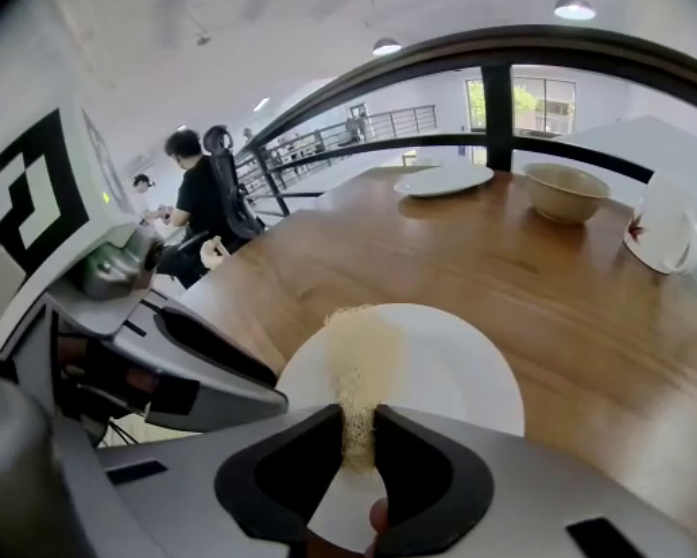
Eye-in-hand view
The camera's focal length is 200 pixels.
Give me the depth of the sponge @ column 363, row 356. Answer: approx. 108 millimeters
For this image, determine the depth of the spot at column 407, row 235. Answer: approx. 238 millimeters
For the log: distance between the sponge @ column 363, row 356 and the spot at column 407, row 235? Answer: approx. 173 millimeters
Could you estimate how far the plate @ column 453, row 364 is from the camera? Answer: approx. 107 millimeters
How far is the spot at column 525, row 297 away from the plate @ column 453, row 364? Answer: approx. 87 millimeters
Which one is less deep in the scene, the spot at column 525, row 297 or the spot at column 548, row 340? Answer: the spot at column 548, row 340
